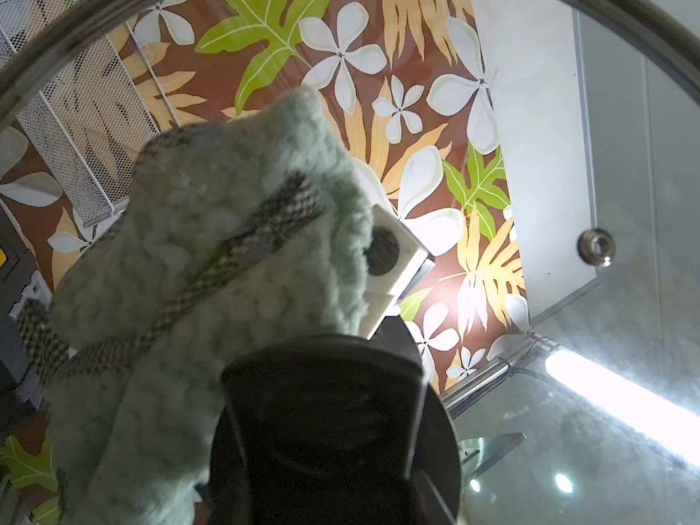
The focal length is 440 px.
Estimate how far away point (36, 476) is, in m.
0.649
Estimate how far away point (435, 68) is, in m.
0.741
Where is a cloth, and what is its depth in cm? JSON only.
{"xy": [226, 269], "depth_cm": 12.5}
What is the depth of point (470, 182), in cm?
81.0
